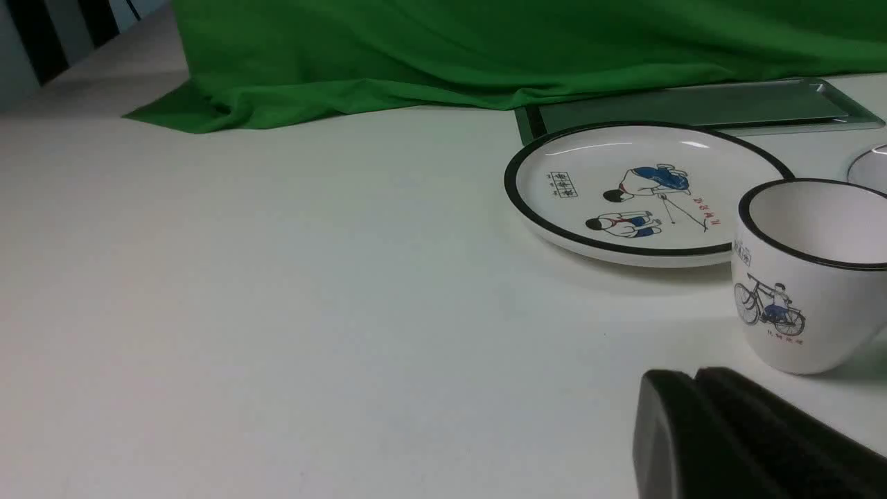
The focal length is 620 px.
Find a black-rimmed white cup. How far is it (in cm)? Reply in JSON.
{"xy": [811, 278], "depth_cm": 25.5}
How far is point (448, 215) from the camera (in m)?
0.443
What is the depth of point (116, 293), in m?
0.391
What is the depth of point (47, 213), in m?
0.484
